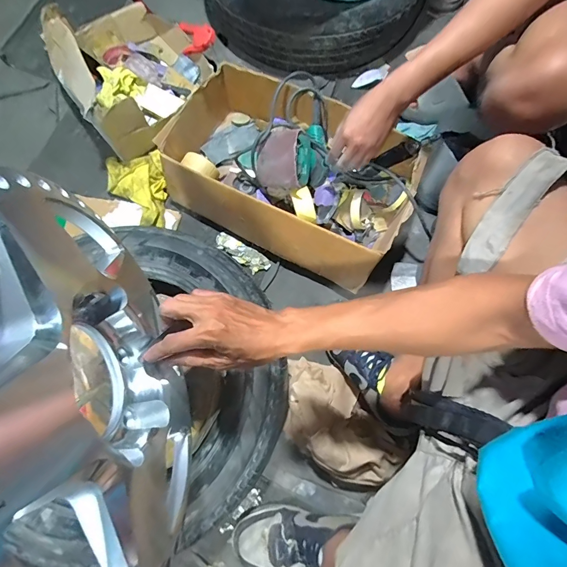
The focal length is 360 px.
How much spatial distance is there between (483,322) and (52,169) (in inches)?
37.31

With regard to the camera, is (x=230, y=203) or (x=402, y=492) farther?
(x=230, y=203)

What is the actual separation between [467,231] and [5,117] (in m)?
1.077

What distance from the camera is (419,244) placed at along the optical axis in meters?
0.783

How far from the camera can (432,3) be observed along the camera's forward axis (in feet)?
3.059

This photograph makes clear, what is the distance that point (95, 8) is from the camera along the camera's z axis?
38.78 inches

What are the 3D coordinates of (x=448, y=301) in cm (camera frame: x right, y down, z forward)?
(16.5, 1.8, 35.8)

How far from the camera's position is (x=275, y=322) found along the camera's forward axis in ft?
1.345

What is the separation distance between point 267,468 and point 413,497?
1.106ft

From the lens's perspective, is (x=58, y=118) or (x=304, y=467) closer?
(x=304, y=467)

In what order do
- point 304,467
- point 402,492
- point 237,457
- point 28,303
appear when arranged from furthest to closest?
point 304,467 > point 237,457 > point 402,492 > point 28,303

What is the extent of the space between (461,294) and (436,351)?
0.220ft

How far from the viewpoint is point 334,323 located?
393 millimetres

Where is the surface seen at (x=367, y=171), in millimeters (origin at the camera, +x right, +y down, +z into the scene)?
(175, -233, 741)

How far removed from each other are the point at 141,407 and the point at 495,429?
0.369 metres

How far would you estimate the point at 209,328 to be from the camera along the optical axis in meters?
0.378

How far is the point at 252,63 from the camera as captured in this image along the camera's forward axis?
941mm

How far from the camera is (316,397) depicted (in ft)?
2.065

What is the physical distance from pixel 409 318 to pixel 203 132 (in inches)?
26.43

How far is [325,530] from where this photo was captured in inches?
21.82

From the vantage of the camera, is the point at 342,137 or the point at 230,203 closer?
the point at 342,137

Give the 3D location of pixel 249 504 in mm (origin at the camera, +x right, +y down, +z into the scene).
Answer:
(-62, 400, 646)

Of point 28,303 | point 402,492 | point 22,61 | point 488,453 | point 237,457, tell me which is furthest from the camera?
point 22,61
